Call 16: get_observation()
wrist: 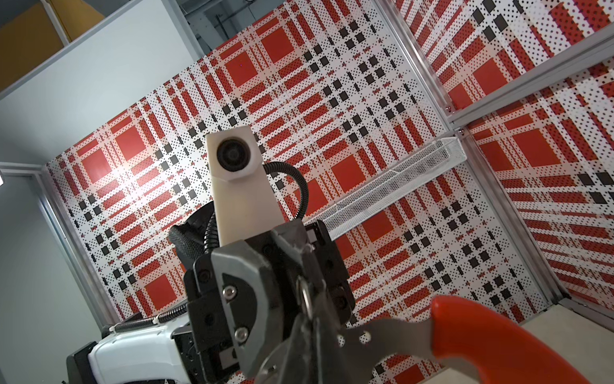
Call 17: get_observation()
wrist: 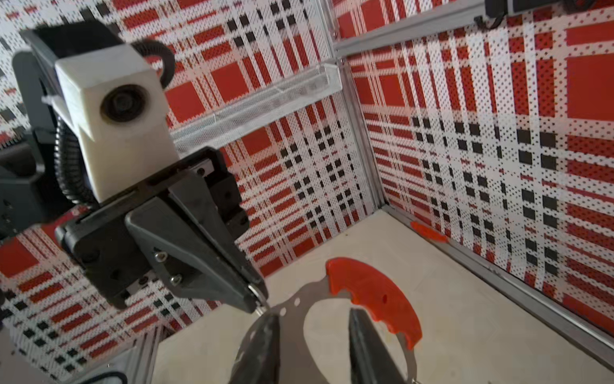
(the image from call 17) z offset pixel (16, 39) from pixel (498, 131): 0.096 m.
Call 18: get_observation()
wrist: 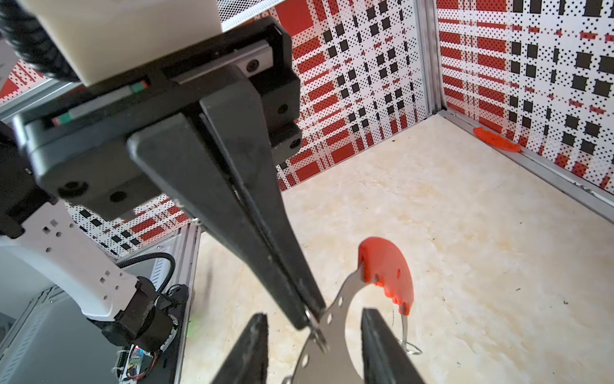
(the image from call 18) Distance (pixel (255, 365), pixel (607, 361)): 0.417 m.
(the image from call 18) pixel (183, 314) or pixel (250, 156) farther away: Pixel (183, 314).
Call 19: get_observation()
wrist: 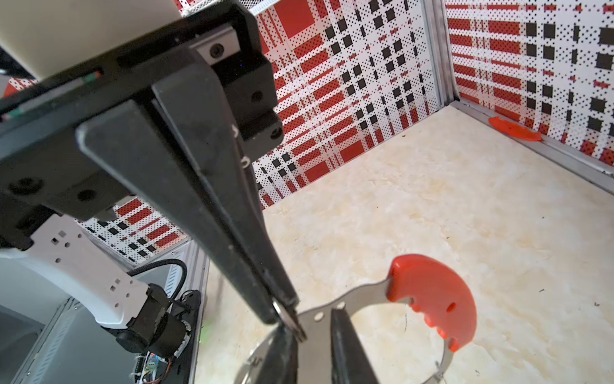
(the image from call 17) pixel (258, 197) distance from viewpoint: 0.765 m.
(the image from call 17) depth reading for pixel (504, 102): 0.382 m.
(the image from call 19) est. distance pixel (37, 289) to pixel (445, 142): 1.220 m.
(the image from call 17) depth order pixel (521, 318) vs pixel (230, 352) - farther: Pixel (230, 352).
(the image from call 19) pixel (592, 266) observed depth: 0.326 m.
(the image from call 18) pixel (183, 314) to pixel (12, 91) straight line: 0.537 m.
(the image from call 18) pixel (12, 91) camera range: 0.537 m.
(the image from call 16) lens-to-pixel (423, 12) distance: 0.573 m.
